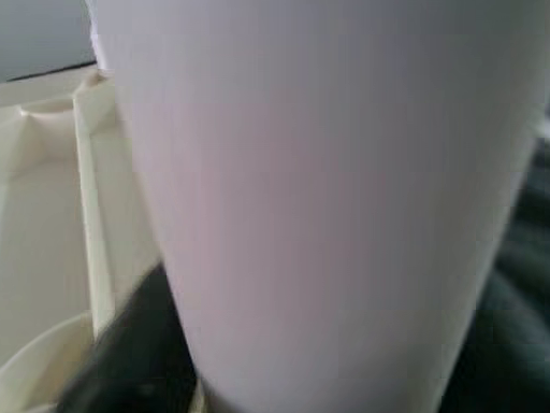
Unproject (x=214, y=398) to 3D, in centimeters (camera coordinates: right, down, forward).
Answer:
(-0.9, 2.7, 6.1)

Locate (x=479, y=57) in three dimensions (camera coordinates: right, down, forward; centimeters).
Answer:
(2.0, -1.5, 4.3)

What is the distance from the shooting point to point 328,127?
0.046 metres

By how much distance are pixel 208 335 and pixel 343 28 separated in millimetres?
39

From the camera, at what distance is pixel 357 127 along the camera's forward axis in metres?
0.046

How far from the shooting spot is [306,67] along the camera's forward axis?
0.044 m

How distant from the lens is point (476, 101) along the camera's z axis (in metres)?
0.046

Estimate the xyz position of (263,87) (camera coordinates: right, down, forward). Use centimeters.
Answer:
(-0.1, -1.2, 4.5)

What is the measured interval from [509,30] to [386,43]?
0.012 metres

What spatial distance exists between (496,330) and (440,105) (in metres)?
0.032

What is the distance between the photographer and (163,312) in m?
0.063

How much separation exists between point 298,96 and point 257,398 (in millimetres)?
38

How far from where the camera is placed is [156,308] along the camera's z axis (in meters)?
0.063

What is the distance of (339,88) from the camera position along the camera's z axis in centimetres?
4.4

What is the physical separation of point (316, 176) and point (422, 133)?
12mm

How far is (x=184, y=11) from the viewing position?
0.045 m

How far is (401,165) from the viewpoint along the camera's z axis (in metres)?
0.047
